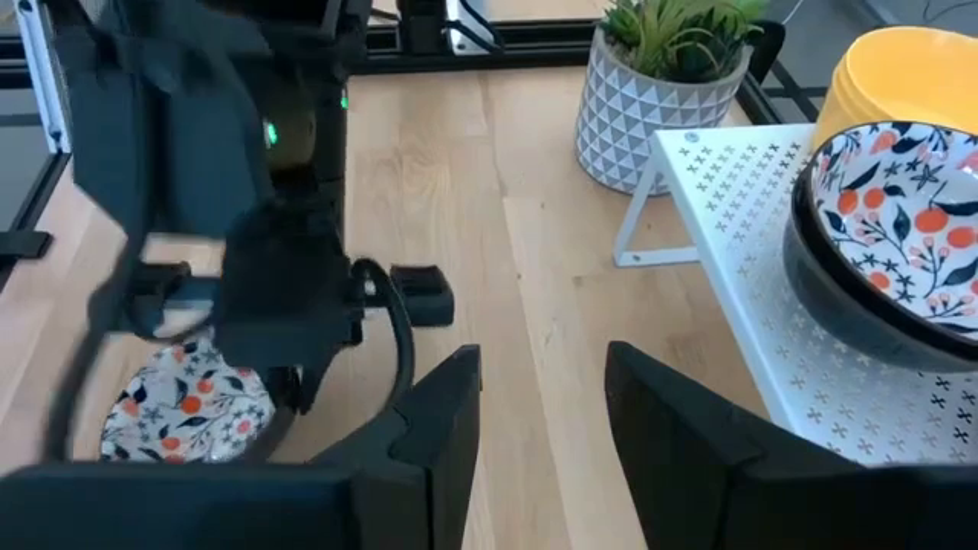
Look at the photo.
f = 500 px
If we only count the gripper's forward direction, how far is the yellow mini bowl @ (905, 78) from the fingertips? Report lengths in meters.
About 0.247 meters along the axis.

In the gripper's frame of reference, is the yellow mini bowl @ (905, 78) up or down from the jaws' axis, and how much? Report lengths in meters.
You'd move 0.065 meters up.

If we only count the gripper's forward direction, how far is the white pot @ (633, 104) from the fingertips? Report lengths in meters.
About 0.338 meters along the axis.

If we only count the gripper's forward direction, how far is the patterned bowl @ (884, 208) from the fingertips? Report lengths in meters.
About 0.152 meters along the axis.

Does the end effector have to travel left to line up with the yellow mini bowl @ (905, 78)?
No

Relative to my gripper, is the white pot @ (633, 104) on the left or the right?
Right for the white pot @ (633, 104).

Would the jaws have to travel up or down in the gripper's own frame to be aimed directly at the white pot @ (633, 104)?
Shift up.

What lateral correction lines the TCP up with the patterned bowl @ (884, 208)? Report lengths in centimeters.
18.9 centimeters to the right, more or less.

